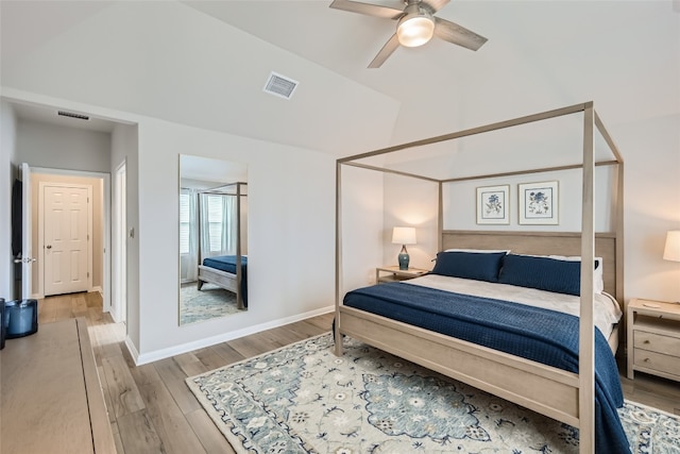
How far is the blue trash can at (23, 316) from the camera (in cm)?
149.5
